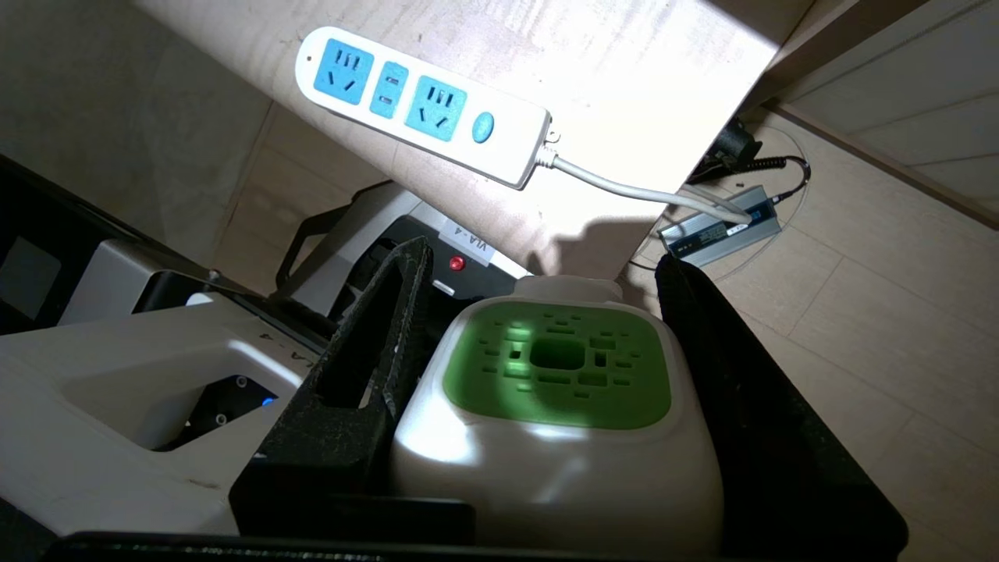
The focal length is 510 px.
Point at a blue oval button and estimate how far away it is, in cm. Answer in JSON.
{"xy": [484, 123], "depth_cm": 33.3}
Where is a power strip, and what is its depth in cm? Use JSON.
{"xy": [431, 108], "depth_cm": 33.3}
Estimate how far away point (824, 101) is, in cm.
88.4
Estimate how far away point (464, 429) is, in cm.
7.4
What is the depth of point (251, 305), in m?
0.444
